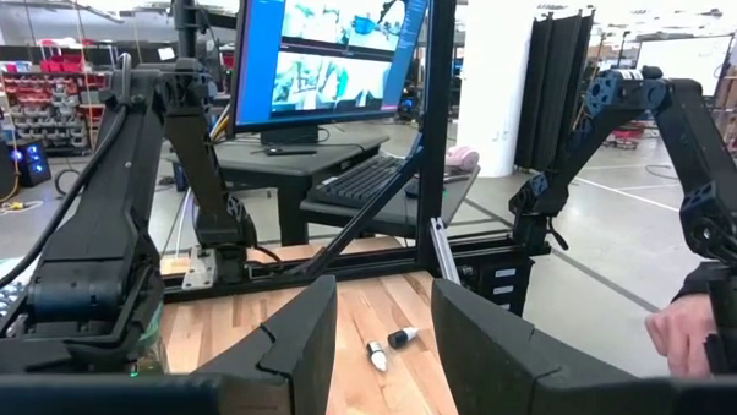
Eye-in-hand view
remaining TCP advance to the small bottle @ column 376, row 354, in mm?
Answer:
334 mm
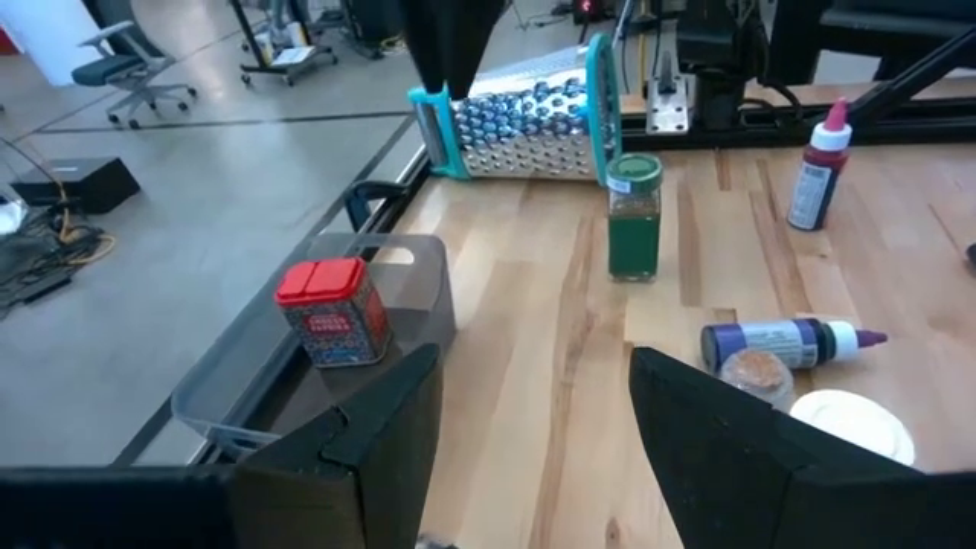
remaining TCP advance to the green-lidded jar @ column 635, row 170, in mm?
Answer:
302 mm
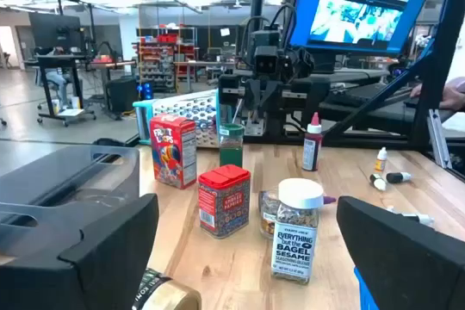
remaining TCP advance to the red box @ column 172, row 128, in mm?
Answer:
387 mm
